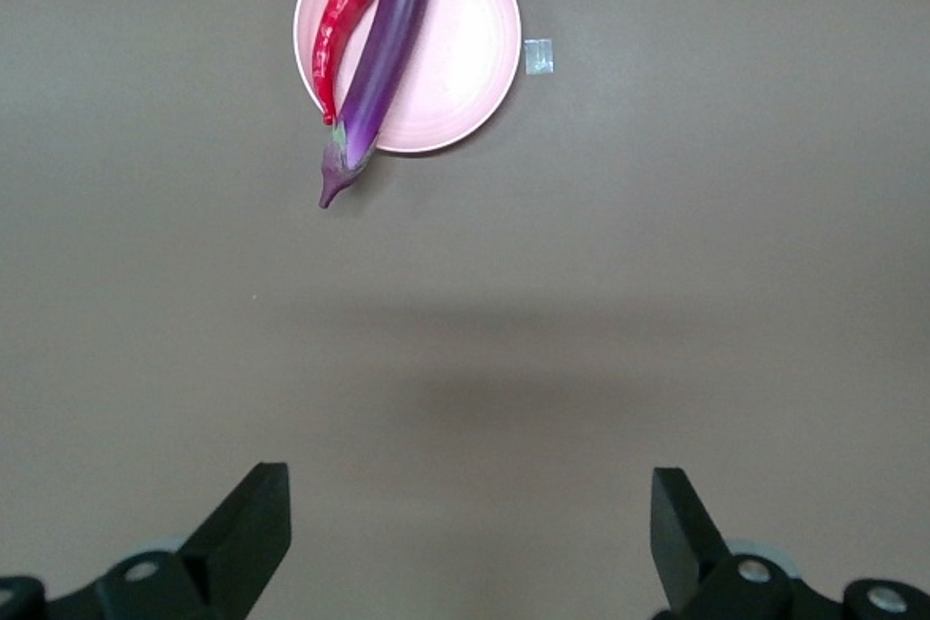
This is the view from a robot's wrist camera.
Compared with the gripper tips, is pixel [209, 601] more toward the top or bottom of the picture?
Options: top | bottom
bottom
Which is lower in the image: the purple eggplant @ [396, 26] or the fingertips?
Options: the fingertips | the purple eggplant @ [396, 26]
the fingertips
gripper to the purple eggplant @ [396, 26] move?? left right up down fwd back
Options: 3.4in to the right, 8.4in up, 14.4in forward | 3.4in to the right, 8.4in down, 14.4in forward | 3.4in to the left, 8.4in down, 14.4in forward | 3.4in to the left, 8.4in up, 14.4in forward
3.4in to the left, 8.4in up, 14.4in forward
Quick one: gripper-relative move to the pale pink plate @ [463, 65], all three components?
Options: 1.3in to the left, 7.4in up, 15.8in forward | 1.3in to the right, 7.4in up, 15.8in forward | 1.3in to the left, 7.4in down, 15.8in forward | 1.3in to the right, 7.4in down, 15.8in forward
1.3in to the left, 7.4in up, 15.8in forward
